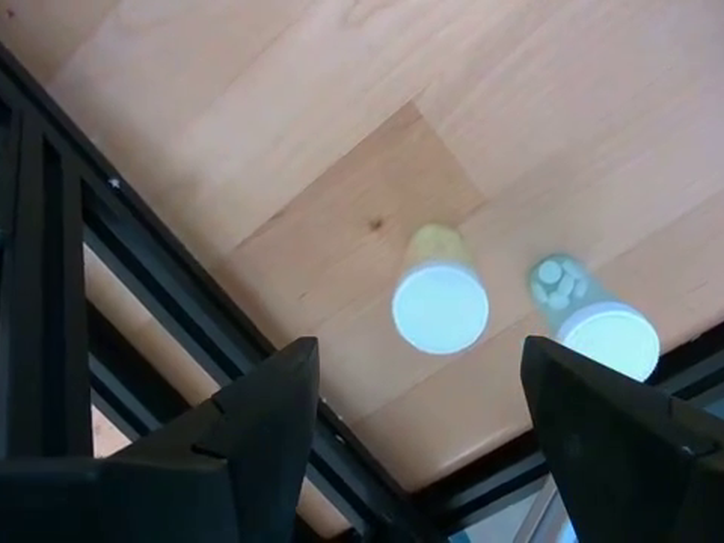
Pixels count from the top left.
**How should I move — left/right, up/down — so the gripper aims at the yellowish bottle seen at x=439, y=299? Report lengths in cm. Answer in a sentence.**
That's 0.8 cm right and 0.4 cm up.

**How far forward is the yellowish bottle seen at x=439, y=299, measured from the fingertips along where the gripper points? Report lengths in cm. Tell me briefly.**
2.7 cm from the fingertips.

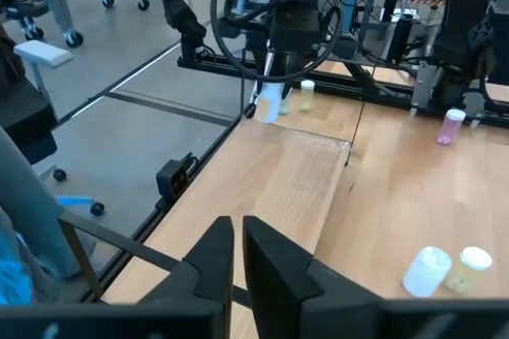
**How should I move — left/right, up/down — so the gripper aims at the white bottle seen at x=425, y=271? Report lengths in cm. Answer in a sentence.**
That's 22.9 cm right and 17.5 cm down.

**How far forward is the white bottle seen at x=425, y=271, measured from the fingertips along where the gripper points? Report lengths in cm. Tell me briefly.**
21.1 cm from the fingertips.

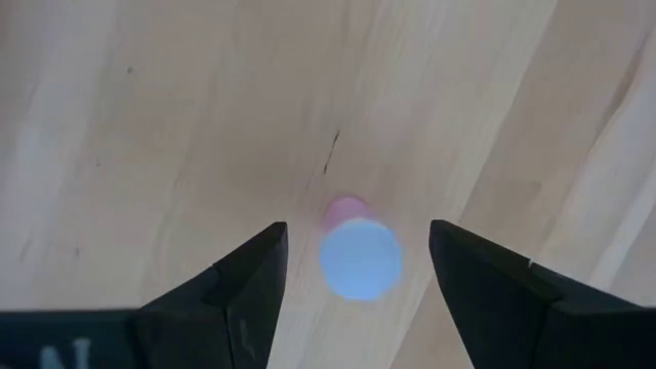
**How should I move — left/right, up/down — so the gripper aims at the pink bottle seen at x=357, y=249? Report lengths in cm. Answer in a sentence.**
That's 0.1 cm left and 0.0 cm down.

